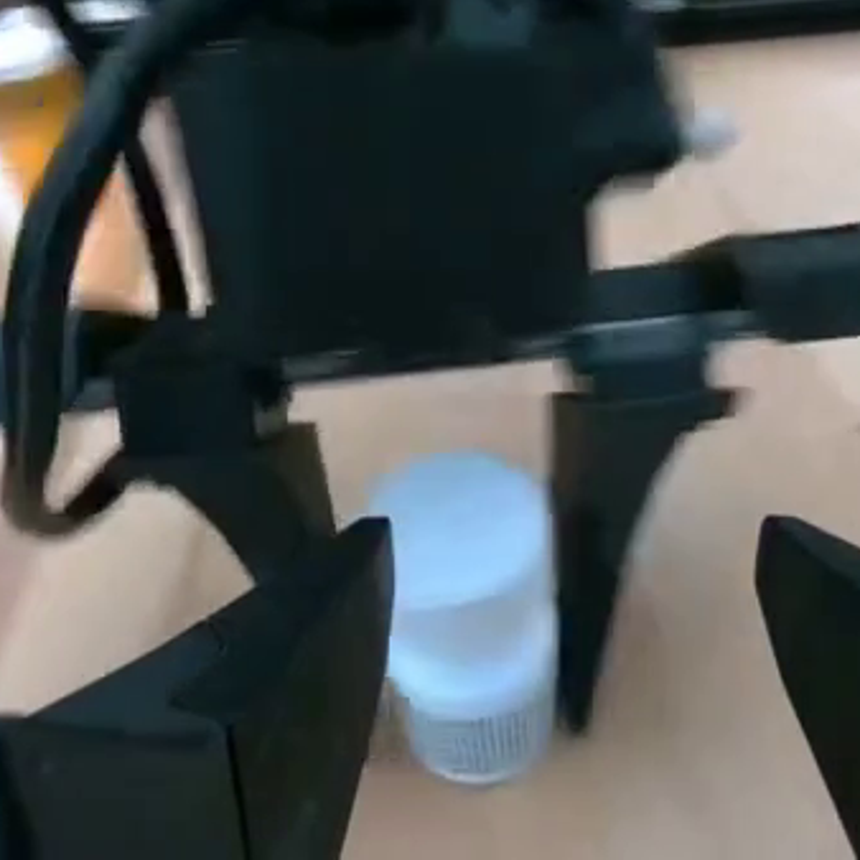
Wrist camera view: which way, up or down, to aim the gripper at the standing white medicine bottle? Answer: down
Along the tool's pointing axis, how far past the tip is the standing white medicine bottle? Round it. Answer: 2 centimetres
Checking alignment with the standing white medicine bottle: does the arm go left or right? Answer: left
